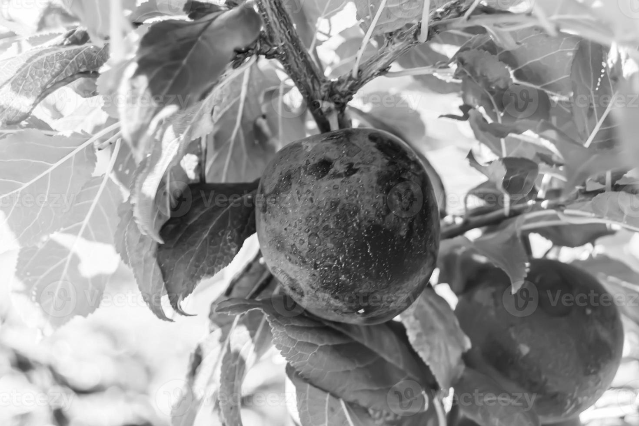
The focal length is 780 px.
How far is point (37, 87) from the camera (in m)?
0.203
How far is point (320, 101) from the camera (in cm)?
20.7
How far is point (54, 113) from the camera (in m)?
0.248
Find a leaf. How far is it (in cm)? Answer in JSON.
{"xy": [344, 356], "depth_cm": 22.2}
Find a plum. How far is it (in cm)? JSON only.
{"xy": [349, 224], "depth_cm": 19.0}
